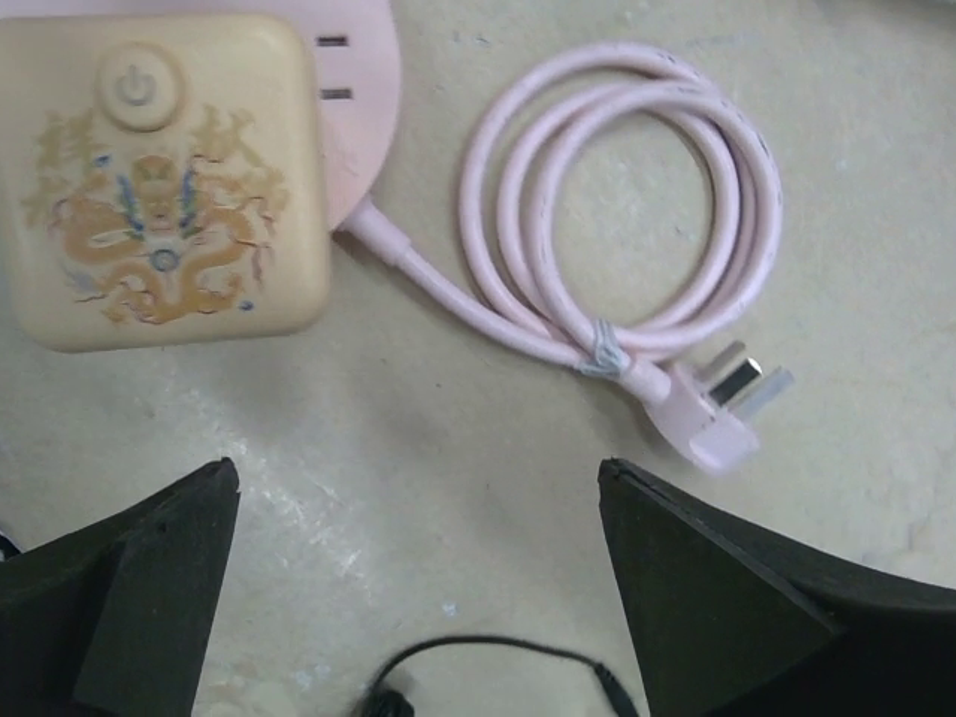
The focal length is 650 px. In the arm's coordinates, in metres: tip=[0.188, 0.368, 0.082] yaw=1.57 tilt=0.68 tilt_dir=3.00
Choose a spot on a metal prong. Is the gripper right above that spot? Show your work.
Metal prong: pixel (747, 372)
Going straight down, the gripper lands at: (395, 418)
Offset right in the picture ≈ 0.104 m
Offset up in the picture ≈ 0.019 m
Picture right, in the arm's axes = (cos(yaw), sin(yaw)) = (cos(1.57), sin(1.57)) = (0.001, 1.000)
Picture up, in the arm's axes = (-sin(yaw), cos(yaw)) = (-1.000, 0.001)
Move = offset right × picture right + offset up × picture up = 0.104 × (0.001, 1.000) + 0.019 × (-1.000, 0.001) = (-0.019, 0.104) m
Target = tip + move = (0.188, 0.368) + (-0.019, 0.104) = (0.169, 0.472) m
Length of the move = √((-0.019)² + 0.104²) = 0.106 m
Lined up (within 0.02 m)? 0.106 ≥ 0.02, so no
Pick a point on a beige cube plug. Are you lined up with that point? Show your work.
Beige cube plug: pixel (148, 112)
Going straight down, the gripper lands at: (395, 418)
Offset right in the picture ≈ -0.048 m
Offset up in the picture ≈ 0.073 m
Picture right, in the arm's axes = (cos(yaw), sin(yaw)) = (cos(1.57), sin(1.57)) = (0.001, 1.000)
Picture up, in the arm's axes = (-sin(yaw), cos(yaw)) = (-1.000, 0.001)
Move = offset right × picture right + offset up × picture up = -0.048 × (0.001, 1.000) + 0.073 × (-1.000, 0.001) = (-0.073, -0.048) m
Target = tip + move = (0.188, 0.368) + (-0.073, -0.048) = (0.115, 0.320) m
Length of the move = √((-0.073)² + (-0.048)²) = 0.087 m
Lined up (within 0.02 m)? 0.087 ≥ 0.02, so no
